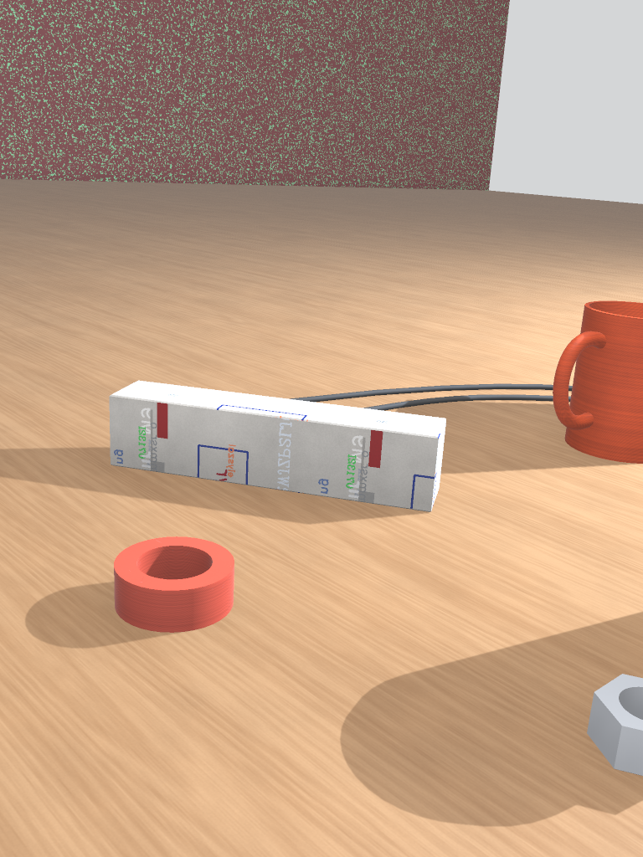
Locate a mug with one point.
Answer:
(604, 383)

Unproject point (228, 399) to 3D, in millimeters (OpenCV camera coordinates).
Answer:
(-56, -17, 520)

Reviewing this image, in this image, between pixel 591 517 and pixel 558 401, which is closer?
pixel 591 517

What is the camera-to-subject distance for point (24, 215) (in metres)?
2.114

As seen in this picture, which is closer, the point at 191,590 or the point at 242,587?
the point at 191,590

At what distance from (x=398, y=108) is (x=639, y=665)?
16.984ft

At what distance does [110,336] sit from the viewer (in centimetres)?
87.7

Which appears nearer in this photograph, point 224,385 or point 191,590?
point 191,590

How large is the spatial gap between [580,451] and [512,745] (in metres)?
0.343

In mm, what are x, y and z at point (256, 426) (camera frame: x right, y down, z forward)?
(-37, -1, 498)

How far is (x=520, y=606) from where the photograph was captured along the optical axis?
390mm

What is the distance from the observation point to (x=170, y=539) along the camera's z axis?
39.2 centimetres

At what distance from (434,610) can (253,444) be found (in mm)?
165

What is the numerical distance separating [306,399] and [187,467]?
18.5 centimetres

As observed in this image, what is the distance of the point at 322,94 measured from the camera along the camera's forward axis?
472.5 centimetres

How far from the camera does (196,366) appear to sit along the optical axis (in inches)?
30.53

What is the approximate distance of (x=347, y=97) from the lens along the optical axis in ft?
15.889

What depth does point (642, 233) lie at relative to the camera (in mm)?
2710
